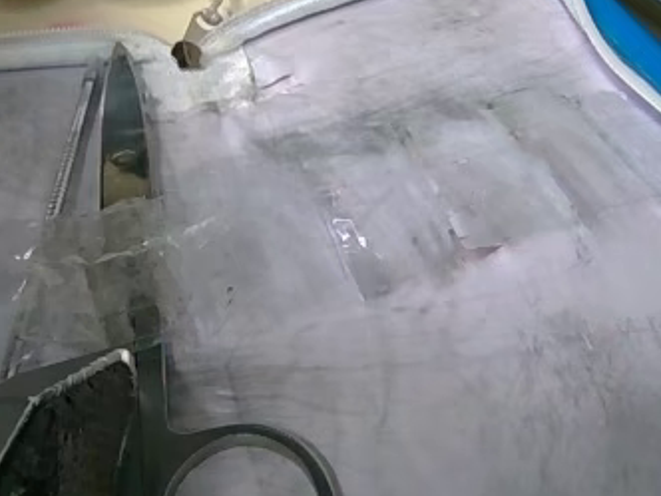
1. Distance, the surface at <534, 80> to the surface at <373, 114> in metres?
It's about 0.033 m.
2. Which is further into the scene, the surface at <373, 114> or the surface at <186, 335>?
Looks like the surface at <373, 114>.
3. Please tell me the depth of the surface at <305, 261> as seen from the camera. [metres]
The camera is 0.121 m from the surface at <305, 261>.
4. Is the surface at <156, 377> at a shallower depth than the surface at <277, 198>?
yes
5. what depth is the surface at <480, 168> at
[metres]
The depth is 0.134 m.
6. Could you estimate how far the surface at <534, 80> is from the camera in metres?
Looks like 0.153 m.
7. In the actual world, the surface at <186, 335> is how far from the surface at <156, 377> in metres?
The distance is about 0.009 m.
